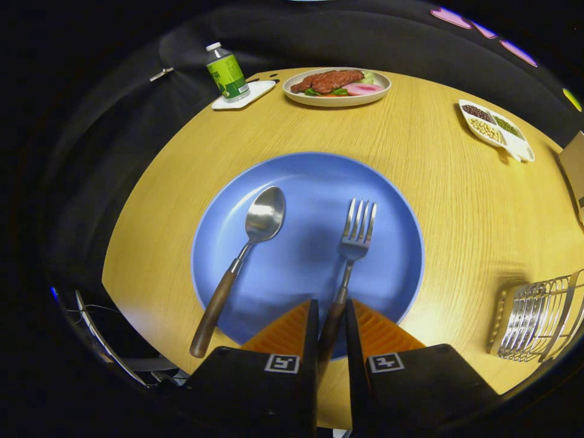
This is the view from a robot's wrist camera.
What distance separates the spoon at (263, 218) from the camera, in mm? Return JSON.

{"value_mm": 186}

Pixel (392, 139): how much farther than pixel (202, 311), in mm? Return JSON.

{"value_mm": 43}

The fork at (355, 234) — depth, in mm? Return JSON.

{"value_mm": 157}

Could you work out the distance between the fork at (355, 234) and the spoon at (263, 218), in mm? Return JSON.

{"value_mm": 86}

